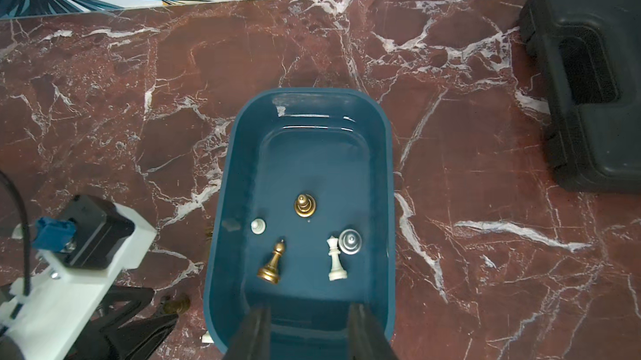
Robot, is the storage box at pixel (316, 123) under 100 millimetres from your finger tips?
a. Yes b. No
b
